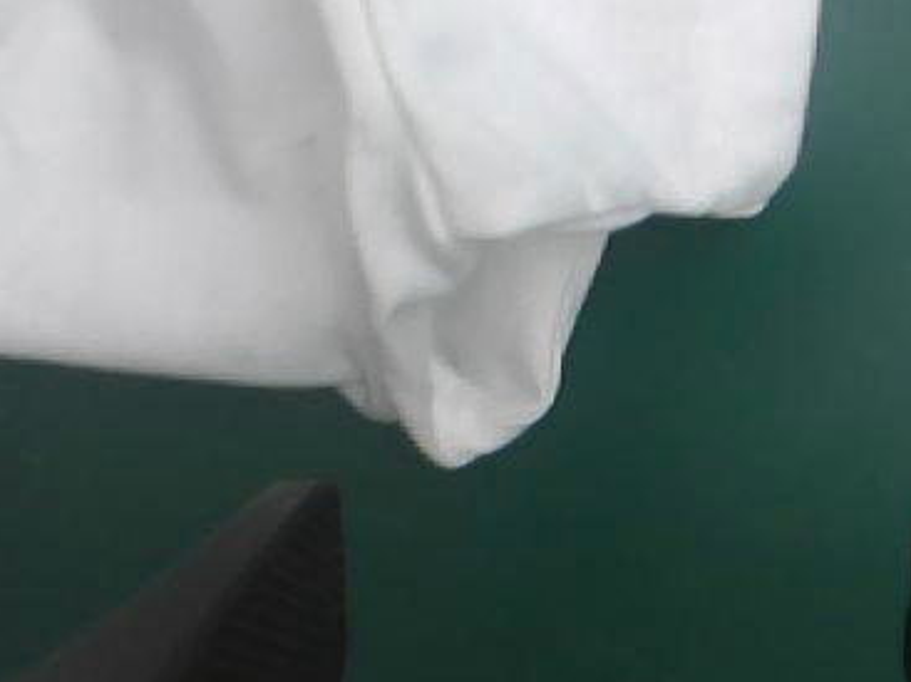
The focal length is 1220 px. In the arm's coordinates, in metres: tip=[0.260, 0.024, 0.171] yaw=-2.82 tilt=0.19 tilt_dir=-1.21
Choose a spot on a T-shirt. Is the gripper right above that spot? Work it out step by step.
T-shirt: pixel (264, 48)
Where the gripper would land: (624, 339)
Gap right in the picture ≈ -0.060 m
Gap up in the picture ≈ 0.050 m
Picture right, in the arm's axes = (cos(yaw), sin(yaw)) = (cos(-2.82), sin(-2.82)) = (-0.949, -0.316)
Picture up, in the arm's axes = (-sin(yaw), cos(yaw)) = (0.316, -0.949)
Move = gap right × picture right + gap up × picture up = -0.060 × (-0.949, -0.316) + 0.050 × (0.316, -0.949) = (0.073, -0.028) m
Goal = tip + move = (0.260, 0.024) + (0.073, -0.028) = (0.333, -0.004) m
Distance to move = √(0.073² + (-0.028)²) = 0.078 m
Lined up (within 0.02 m)? 0.078 ≥ 0.02, so no
